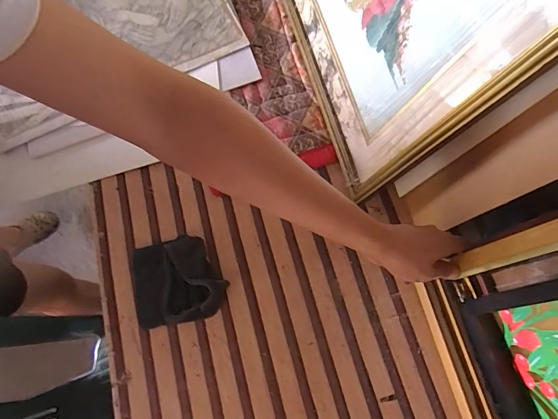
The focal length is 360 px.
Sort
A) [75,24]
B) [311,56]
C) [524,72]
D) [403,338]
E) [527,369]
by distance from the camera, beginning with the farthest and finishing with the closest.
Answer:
[311,56] > [403,338] > [527,369] > [524,72] > [75,24]

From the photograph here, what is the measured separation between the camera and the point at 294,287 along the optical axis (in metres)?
0.530

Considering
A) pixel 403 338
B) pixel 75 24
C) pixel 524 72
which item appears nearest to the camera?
pixel 75 24

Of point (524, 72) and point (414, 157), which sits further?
point (414, 157)

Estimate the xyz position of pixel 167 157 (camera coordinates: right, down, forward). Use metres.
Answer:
(-0.096, -0.045, 0.312)

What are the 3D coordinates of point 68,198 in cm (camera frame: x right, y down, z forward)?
(-81.9, -4.1, 141.8)

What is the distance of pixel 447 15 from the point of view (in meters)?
0.388

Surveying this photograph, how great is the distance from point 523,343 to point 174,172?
0.550m

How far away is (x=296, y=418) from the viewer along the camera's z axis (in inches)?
18.75

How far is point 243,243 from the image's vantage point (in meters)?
0.553

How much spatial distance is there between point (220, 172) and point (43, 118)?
500 mm

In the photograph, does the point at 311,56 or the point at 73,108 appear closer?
the point at 73,108

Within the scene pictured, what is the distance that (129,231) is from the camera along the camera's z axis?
1.889 feet

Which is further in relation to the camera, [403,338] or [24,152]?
[24,152]

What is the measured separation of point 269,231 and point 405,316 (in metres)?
0.234

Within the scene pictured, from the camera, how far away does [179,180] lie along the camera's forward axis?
1.943 ft

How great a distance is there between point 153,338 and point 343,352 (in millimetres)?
271

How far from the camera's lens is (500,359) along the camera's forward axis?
452mm

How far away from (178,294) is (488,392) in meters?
0.439

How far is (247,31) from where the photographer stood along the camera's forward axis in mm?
672

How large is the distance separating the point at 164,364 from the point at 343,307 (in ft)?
0.874

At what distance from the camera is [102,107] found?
27.2 cm

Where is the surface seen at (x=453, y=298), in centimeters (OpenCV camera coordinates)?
(24.4, 12.4, 48.8)
